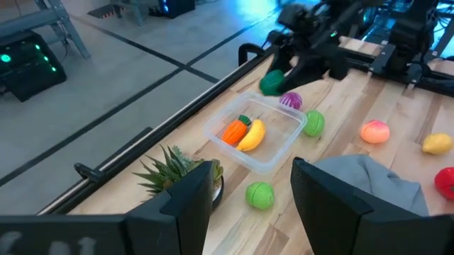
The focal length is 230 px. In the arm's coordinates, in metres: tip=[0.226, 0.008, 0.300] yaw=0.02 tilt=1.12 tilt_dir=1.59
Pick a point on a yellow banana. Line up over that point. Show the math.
Yellow banana: at (252, 134)
Going straight down, the gripper lands: below the image
Gap right in the image ≈ 0.038 m
Gap up in the image ≈ 0.281 m
Image right, in the arm's axes = (cos(yaw), sin(yaw)) = (cos(0.02), sin(0.02)) = (1.000, 0.020)
Image up, in the arm's axes = (-sin(yaw), cos(yaw)) = (-0.020, 1.000)
Move = gap right × image right + gap up × image up = 0.038 × (1.000, 0.020) + 0.281 × (-0.020, 1.000) = (0.032, 0.282) m
Goal = tip + move = (0.226, 0.008) + (0.032, 0.282) = (0.258, 0.290) m
Distance to move = √(0.032² + 0.282²) = 0.284 m
Lined up before moving (within 0.02 m)? 0.284 ≥ 0.02, so no
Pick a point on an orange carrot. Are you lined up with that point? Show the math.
Orange carrot: at (234, 131)
Going straight down, the gripper lands: below the image
Gap right in the image ≈ -0.002 m
Gap up in the image ≈ 0.292 m
Image right, in the arm's axes = (cos(yaw), sin(yaw)) = (cos(0.02), sin(0.02)) = (1.000, 0.020)
Image up, in the arm's axes = (-sin(yaw), cos(yaw)) = (-0.020, 1.000)
Move = gap right × image right + gap up × image up = -0.002 × (1.000, 0.020) + 0.292 × (-0.020, 1.000) = (-0.008, 0.292) m
Goal = tip + move = (0.226, 0.008) + (-0.008, 0.292) = (0.218, 0.300) m
Distance to move = √((-0.008)² + 0.292²) = 0.292 m
Lined up (within 0.02 m)? 0.292 ≥ 0.02, so no
